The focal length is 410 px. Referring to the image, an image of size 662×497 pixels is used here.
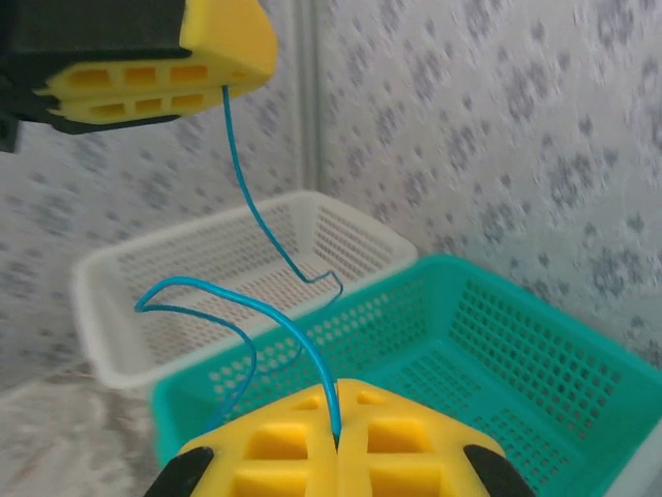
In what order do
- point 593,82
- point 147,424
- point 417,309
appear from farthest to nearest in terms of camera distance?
point 417,309, point 147,424, point 593,82

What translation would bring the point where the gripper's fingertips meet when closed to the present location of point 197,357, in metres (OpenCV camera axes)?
(-0.115, 0.056, 0.245)

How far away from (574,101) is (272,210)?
41.2cm

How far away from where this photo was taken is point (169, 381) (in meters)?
0.32

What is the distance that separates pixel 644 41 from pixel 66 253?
23.51 inches

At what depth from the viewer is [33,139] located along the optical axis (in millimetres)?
421

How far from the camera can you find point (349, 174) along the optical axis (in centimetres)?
60.1

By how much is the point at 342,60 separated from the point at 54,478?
1.817 ft

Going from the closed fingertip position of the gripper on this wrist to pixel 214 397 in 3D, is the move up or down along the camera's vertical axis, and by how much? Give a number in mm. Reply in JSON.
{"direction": "down", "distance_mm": 94}

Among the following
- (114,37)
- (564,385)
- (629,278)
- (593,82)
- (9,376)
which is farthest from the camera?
(9,376)

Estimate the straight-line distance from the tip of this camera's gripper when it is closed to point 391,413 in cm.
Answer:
2.2

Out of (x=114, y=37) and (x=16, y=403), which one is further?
(x=16, y=403)

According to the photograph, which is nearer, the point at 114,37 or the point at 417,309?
the point at 114,37

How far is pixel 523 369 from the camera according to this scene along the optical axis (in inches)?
16.06

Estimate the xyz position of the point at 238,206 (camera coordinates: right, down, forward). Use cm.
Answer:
(-14.1, -6.3, 60.5)

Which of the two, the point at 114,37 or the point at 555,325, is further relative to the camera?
the point at 555,325

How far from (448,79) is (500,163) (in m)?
0.10

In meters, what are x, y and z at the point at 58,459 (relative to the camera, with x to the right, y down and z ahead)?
(-0.258, 0.198, 0.377)

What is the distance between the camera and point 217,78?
0.376ft

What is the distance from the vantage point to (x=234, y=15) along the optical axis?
10.6 cm

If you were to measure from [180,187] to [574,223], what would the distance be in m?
0.46

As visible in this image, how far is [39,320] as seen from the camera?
0.50 metres

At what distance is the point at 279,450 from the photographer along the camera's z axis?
7.3cm

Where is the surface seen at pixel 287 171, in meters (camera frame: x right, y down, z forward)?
(-0.071, -0.122, 0.634)

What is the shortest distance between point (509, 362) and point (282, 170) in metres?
0.41

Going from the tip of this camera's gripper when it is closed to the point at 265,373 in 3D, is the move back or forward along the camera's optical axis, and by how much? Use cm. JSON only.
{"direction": "forward", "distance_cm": 28.2}

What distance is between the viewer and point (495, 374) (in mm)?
434
